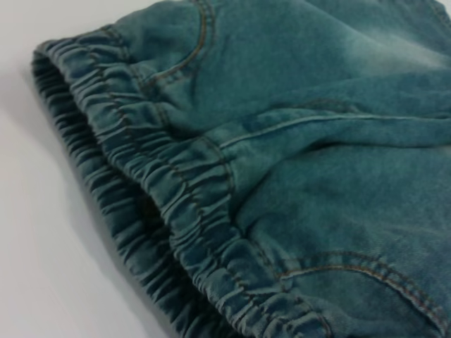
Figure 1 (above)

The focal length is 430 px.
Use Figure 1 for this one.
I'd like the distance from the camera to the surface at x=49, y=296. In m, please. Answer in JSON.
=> {"estimate_m": 0.176}
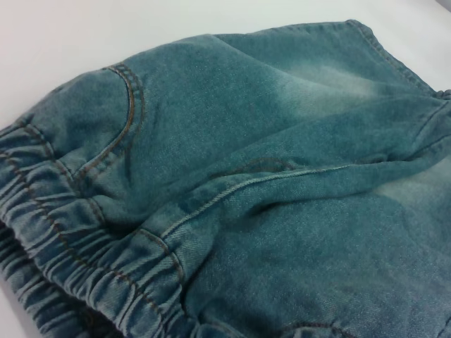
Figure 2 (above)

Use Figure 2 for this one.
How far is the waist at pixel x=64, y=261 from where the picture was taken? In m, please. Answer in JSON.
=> {"estimate_m": 0.192}
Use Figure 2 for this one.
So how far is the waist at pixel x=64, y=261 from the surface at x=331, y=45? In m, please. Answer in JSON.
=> {"estimate_m": 0.396}
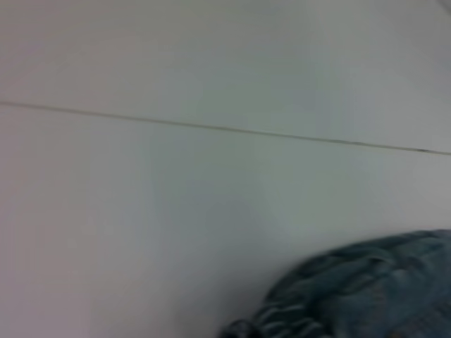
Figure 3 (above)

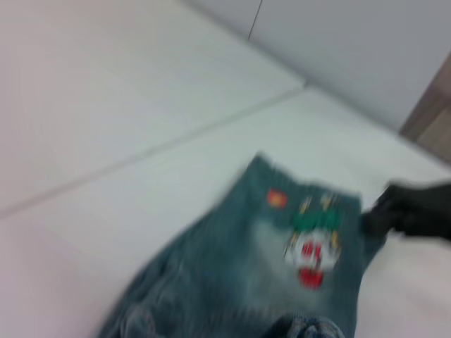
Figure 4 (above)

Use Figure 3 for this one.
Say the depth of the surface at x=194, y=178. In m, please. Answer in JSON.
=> {"estimate_m": 0.342}
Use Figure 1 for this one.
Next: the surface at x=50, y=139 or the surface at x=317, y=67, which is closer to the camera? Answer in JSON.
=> {"estimate": "surface at x=50, y=139"}
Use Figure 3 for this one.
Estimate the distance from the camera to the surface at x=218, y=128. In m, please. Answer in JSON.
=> {"estimate_m": 0.395}
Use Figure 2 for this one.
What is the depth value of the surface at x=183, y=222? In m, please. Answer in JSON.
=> {"estimate_m": 0.220}
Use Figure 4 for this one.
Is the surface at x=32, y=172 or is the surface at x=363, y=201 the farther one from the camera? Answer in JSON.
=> {"estimate": "surface at x=363, y=201"}
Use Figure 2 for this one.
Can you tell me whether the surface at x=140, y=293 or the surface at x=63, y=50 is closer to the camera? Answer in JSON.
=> {"estimate": "surface at x=140, y=293"}
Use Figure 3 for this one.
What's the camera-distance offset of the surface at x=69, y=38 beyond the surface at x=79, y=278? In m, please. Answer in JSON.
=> {"estimate_m": 0.139}
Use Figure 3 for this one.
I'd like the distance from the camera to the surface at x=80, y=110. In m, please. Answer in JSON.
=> {"estimate_m": 0.342}
